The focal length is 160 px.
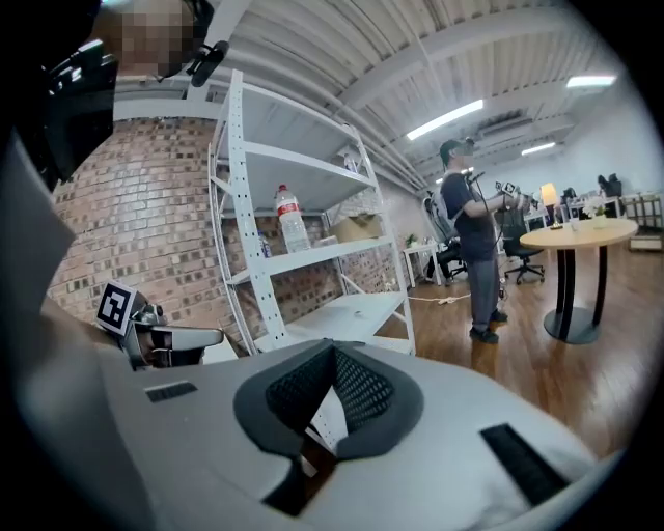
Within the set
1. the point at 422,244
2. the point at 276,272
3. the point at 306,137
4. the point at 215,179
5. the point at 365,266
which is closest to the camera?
the point at 276,272

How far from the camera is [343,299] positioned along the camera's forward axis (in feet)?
4.421

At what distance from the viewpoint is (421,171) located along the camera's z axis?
372.1 cm

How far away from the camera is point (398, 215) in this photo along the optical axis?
10.662 feet

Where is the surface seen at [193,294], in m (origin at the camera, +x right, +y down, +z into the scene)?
(-0.786, 0.189, 0.711)

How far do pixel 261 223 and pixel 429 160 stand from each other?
4.683 m

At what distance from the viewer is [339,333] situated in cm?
73.4

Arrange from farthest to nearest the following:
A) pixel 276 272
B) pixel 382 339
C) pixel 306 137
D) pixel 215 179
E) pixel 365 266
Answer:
pixel 365 266 → pixel 382 339 → pixel 306 137 → pixel 215 179 → pixel 276 272

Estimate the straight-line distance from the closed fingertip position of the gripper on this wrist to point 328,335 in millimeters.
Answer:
714

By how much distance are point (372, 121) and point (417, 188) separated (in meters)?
3.268

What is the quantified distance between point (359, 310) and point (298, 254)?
2.126 ft

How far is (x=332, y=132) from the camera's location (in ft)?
3.086

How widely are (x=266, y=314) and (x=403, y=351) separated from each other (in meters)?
1.068

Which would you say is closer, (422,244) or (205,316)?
(205,316)

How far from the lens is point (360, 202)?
214.6cm

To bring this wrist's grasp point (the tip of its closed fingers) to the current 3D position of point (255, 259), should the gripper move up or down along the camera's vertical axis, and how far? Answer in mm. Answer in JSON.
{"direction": "up", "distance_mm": 56}

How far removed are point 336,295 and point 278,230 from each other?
78.7 cm

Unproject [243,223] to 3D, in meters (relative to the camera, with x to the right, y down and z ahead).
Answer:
(-0.247, -0.104, 0.397)

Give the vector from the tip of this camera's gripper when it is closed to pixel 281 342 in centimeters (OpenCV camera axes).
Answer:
(-13.8, 18.3, 30.3)

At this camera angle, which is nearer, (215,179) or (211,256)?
(215,179)

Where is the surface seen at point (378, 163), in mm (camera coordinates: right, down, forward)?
(988, -2091, 2979)

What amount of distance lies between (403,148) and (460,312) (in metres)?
3.101

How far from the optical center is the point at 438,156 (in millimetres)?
3229

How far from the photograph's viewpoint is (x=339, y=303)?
1252mm

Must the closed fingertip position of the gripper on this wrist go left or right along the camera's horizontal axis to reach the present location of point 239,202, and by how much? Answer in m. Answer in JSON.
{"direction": "left", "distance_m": 0.258}

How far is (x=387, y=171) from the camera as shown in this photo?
130.95 inches

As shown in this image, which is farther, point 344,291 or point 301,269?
point 344,291
